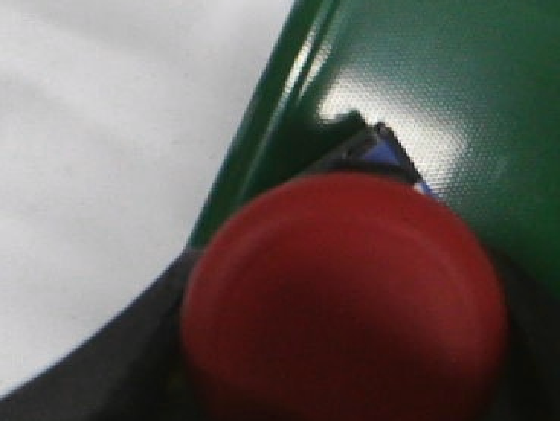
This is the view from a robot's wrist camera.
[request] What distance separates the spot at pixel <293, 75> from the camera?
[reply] It's roughly 161 millimetres from the lens.
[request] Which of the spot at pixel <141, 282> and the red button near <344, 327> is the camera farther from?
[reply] That would be the spot at pixel <141, 282>.
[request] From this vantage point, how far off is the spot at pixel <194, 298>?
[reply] The spot at pixel <194, 298> sits about 101 millimetres away.
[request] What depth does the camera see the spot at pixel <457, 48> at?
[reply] I'd say 159 millimetres.
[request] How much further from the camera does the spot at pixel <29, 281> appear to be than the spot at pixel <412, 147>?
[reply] The spot at pixel <29, 281> is 75 millimetres farther back.
